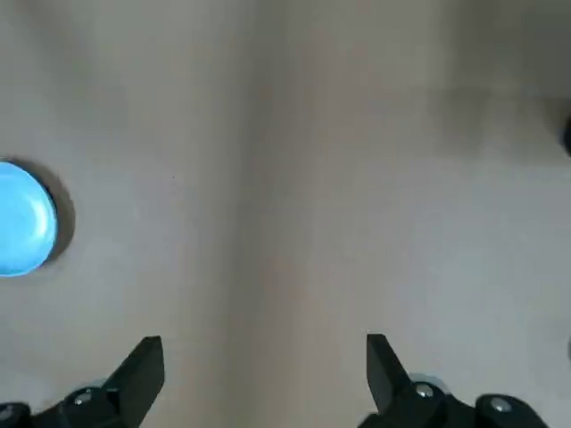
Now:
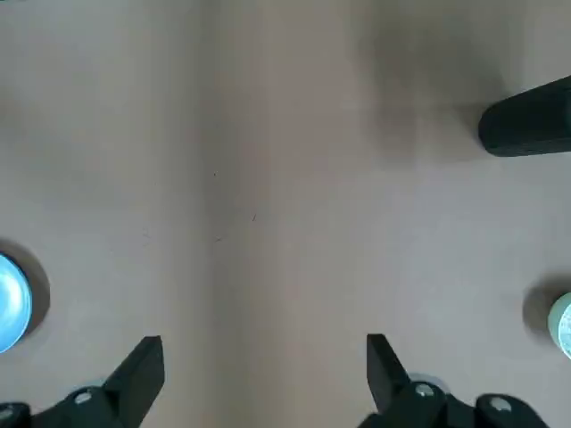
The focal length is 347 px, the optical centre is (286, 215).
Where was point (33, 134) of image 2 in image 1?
[81, 59]
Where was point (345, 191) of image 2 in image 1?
[395, 173]
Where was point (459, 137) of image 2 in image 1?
[539, 135]
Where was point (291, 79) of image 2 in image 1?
[359, 40]
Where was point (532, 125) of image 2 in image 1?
out of view
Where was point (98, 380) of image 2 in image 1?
[108, 319]
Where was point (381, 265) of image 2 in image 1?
[418, 261]
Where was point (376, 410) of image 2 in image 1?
on the gripper
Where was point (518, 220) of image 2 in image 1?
out of view
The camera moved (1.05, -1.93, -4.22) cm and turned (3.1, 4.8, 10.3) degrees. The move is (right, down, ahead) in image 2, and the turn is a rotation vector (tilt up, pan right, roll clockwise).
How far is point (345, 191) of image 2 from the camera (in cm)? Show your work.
Same point in image 1: (395, 173)
Lens distortion: small
Without the rotation = (395, 173) rotated by (-3.1, -4.8, -10.3) degrees = (356, 177)
Shift in y = 177 − 191 = -14 px
Pixels from centre = 177 − 215 = -38 px
Depth = (focal length × move down − pixels from centre × move ahead) ÷ shift = (347 × (-1.93) − (-38) × (-4.22)) ÷ (-14) = (-669.71 − 160.36) ÷ (-14) = -830.07 ÷ (-14) = 59.3 cm
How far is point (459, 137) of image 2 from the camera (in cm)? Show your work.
Same point in image 1: (539, 135)
Lens distortion: small
Without the rotation = (539, 135) rotated by (-3.1, -4.8, -10.3) degrees = (479, 120)
Shift in x = 479 − 459 = 20 px
Pixels from centre = 479 − 286 = 193 px
Depth = (focal length × move right − pixels from centre × move ahead) ÷ shift = (347 × 1.05 − 193 × (-4.22)) ÷ 20 = (364.35 − (-814.46)) ÷ 20 = 1178.81 ÷ 20 = 58.9 cm
